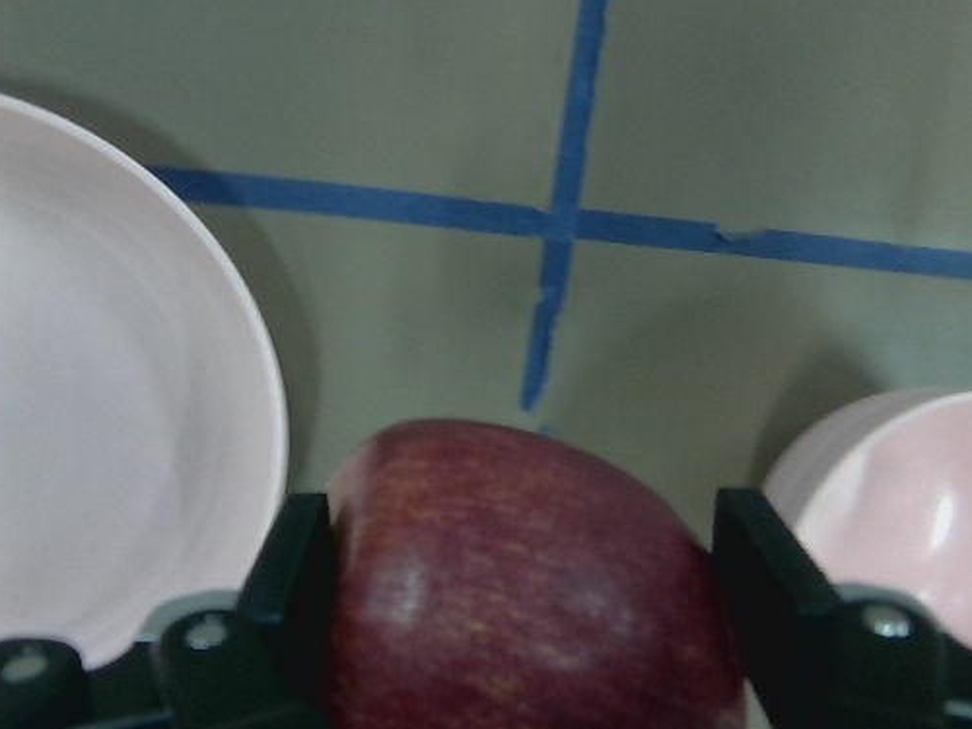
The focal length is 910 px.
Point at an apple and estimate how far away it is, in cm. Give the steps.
Position in the image: (531, 628)
Opposite edges: (335, 604), (720, 604)
Span in the image = 720 - 335 = 385 px
Physical span ≈ 4.9 cm
Distance = focal length × physical span / span in the image = 910 × 4.9 / 385 = 11.6 cm
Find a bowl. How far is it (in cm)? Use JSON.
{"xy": [53, 424], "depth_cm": 26.9}
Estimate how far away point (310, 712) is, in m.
0.087
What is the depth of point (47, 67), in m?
0.254
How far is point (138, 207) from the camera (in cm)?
24.3
